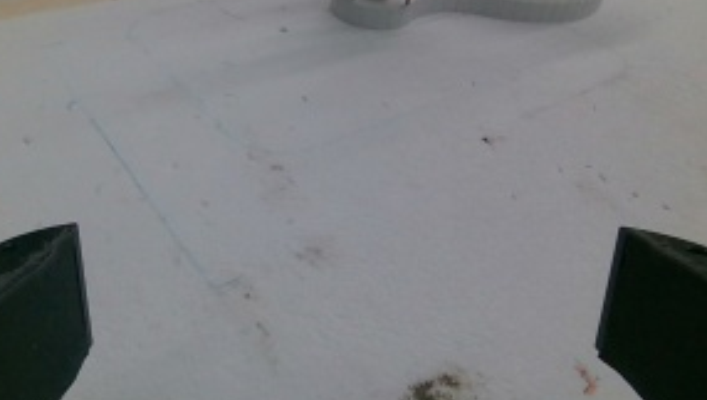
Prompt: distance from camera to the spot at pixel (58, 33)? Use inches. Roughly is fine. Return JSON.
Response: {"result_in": 12}

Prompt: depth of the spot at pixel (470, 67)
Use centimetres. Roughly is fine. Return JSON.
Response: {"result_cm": 35}

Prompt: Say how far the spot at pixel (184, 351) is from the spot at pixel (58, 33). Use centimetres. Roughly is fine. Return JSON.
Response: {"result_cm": 25}

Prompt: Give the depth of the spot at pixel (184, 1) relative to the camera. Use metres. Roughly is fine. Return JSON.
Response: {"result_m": 0.37}

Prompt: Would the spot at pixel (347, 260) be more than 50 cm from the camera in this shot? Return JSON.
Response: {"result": false}

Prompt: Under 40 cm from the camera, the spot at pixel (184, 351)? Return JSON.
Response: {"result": true}

